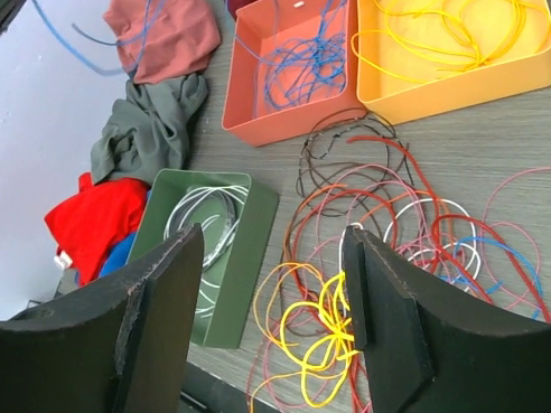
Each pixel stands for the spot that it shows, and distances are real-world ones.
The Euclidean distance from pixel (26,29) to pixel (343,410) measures 78 cm.
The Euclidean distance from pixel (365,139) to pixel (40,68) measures 62 cm.
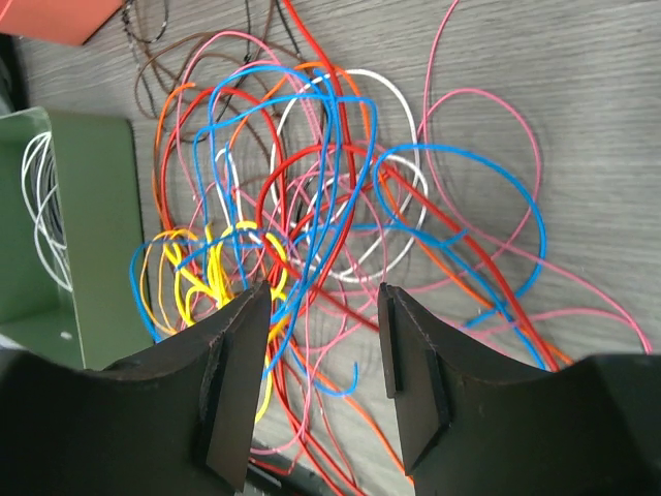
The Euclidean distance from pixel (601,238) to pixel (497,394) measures 13 cm.
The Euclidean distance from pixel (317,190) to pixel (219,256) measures 8 cm.
